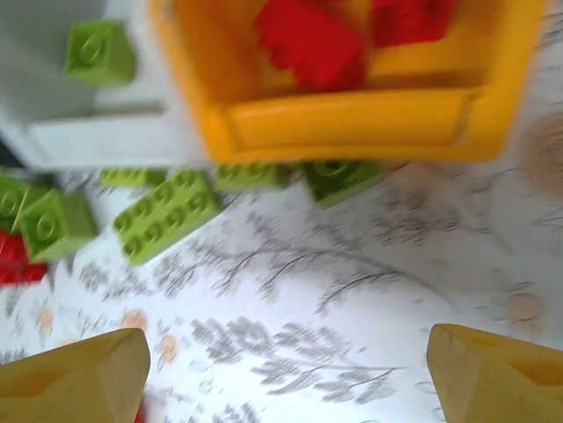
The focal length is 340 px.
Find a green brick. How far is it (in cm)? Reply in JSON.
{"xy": [182, 203], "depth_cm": 18.8}
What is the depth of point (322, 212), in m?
0.173
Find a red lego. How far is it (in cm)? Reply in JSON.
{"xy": [308, 41], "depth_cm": 14.6}
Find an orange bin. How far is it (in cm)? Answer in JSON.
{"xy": [438, 100], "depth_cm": 11.8}
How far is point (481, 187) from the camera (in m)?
0.151
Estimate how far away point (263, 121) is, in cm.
13.9
